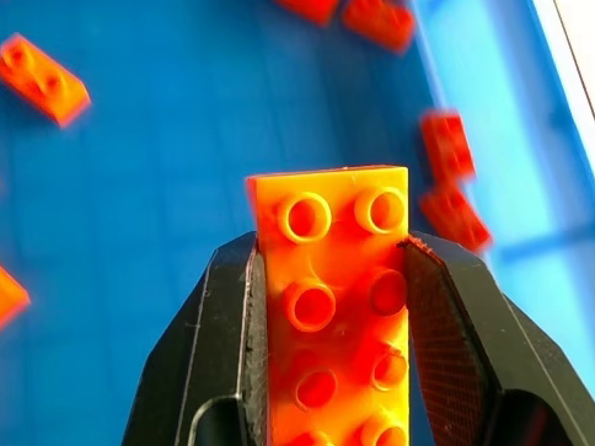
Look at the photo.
Locate a wide orange brick with one point. (Use "not visible" if it's out of view.) (x=333, y=342)
